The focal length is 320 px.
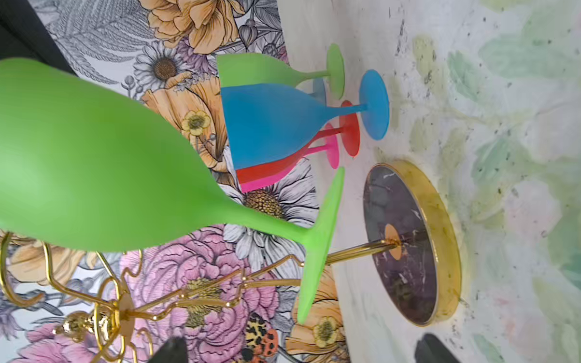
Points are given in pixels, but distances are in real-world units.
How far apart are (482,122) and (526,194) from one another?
0.051 meters

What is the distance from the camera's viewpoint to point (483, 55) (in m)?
0.199

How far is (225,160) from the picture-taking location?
773mm

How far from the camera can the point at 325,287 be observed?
2.493ft

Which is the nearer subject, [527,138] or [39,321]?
[527,138]

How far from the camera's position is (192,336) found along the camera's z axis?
2.361ft

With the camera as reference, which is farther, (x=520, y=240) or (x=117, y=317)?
(x=117, y=317)

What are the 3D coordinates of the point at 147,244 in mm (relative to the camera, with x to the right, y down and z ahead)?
(-70, 29, 164)

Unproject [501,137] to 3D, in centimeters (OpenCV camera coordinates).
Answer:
(13.2, -2.6, 19.8)

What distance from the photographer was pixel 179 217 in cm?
16.2

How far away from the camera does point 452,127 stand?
0.790 ft

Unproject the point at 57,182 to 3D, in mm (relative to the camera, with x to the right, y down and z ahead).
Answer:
(-96, 0, 140)

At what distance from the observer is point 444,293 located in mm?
268

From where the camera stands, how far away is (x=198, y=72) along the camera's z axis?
2.602 ft

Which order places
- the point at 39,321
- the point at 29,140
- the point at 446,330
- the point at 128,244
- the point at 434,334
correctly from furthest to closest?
the point at 39,321 > the point at 434,334 > the point at 446,330 > the point at 128,244 > the point at 29,140

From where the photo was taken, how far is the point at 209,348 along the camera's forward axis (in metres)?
0.721

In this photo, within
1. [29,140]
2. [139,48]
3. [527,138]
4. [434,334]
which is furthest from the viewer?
[139,48]

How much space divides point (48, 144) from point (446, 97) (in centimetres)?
24.6

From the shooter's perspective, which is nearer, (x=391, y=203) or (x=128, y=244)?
(x=128, y=244)

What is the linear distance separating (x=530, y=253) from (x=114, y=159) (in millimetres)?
233

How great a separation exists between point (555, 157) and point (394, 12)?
187mm

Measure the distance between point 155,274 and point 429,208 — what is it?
2.088ft

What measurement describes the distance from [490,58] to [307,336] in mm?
681
